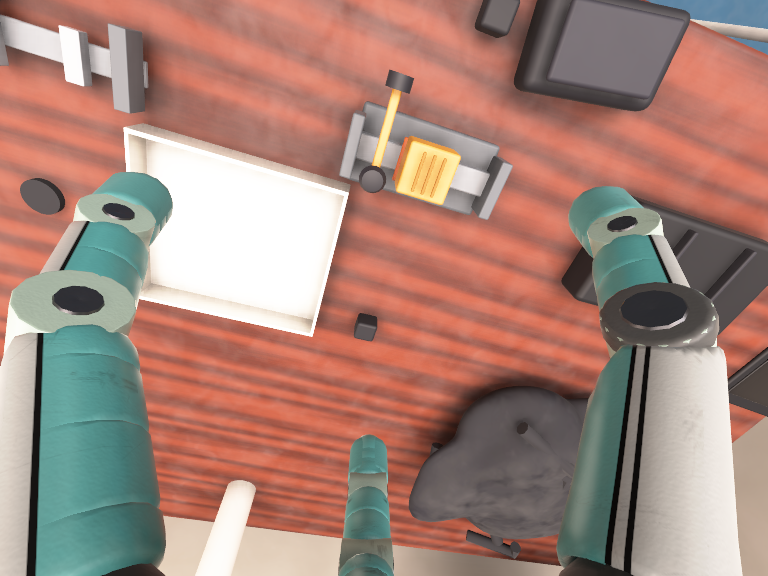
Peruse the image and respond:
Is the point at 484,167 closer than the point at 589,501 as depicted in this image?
No

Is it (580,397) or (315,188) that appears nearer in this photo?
(315,188)

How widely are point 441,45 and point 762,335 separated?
24.78 inches

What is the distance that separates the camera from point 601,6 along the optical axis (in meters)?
0.287

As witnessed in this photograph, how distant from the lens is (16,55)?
0.339 meters

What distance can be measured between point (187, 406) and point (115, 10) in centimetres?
53.0

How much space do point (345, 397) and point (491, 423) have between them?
23.2 cm

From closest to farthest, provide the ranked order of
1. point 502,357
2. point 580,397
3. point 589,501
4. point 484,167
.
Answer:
point 589,501, point 484,167, point 502,357, point 580,397

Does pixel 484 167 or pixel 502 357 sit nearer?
pixel 484 167

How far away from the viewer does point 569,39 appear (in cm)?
29.7

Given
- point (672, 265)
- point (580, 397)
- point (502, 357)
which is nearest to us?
point (672, 265)

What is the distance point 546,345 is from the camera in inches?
21.14

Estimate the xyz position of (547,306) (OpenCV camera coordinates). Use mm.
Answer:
(230, 26, 500)

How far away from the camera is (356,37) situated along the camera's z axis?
33.7cm

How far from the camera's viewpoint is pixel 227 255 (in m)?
0.448

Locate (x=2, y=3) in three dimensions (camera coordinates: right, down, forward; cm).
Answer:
(-34.3, -25.6, 31.9)

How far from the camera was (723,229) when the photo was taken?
0.397 meters

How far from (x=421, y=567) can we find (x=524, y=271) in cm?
110.0

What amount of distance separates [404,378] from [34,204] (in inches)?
20.45

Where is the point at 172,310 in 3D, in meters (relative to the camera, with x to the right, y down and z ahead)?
(-0.293, 0.031, 0.492)

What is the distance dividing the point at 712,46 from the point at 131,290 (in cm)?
51.8

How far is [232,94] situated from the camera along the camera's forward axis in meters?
0.359

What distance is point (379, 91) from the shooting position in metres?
0.360
